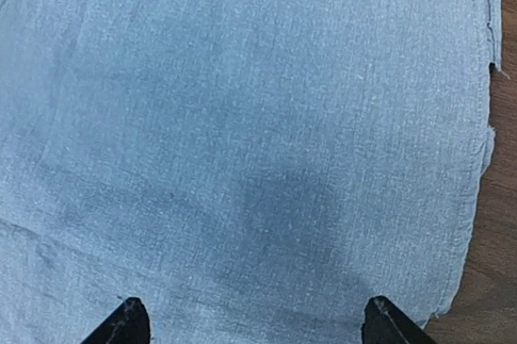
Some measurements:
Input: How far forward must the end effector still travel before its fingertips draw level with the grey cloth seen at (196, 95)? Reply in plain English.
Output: The fingertips would draw level with the grey cloth seen at (196, 95) after a forward move of 3.4 inches.
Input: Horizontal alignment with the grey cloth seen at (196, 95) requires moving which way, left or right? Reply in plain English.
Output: The grey cloth seen at (196, 95) is positioned to the gripper's left.
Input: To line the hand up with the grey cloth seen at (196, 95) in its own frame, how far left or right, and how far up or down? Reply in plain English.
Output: Aligning the claw with the grey cloth seen at (196, 95) in gripper coordinates takes 1.0 inches left and 1.5 inches up.
